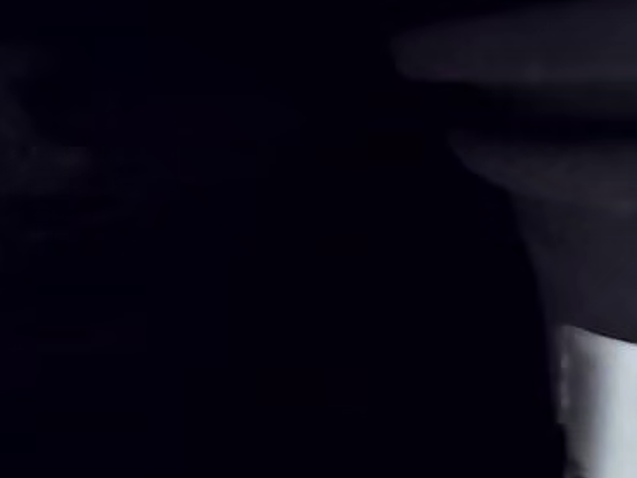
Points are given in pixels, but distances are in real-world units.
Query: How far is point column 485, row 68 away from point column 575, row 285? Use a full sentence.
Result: The direct distance between point column 485, row 68 and point column 575, row 285 works out to 3.0 cm.
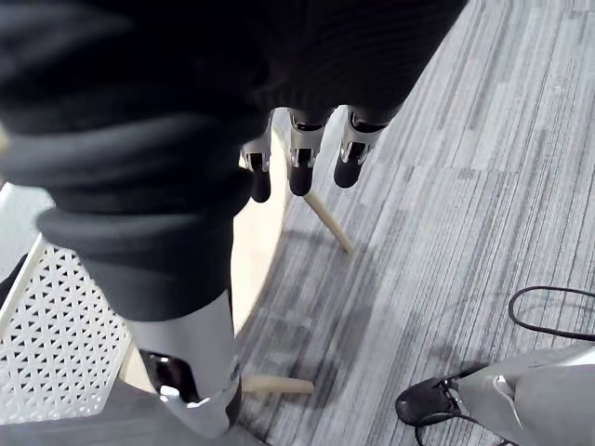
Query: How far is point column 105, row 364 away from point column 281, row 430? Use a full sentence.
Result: The direct distance between point column 105, row 364 and point column 281, row 430 works out to 47.2 cm.
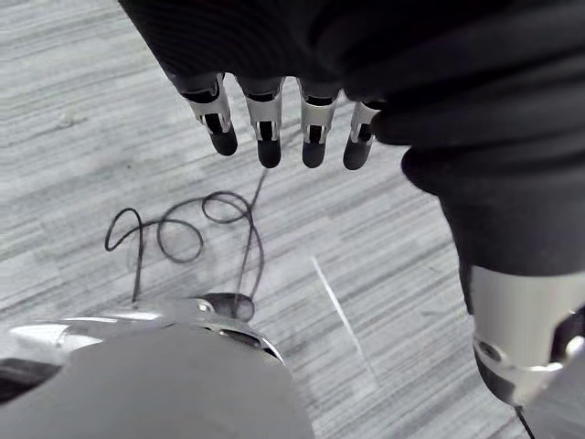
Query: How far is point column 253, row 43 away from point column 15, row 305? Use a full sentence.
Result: The direct distance between point column 253, row 43 and point column 15, row 305 works out to 69.7 cm.
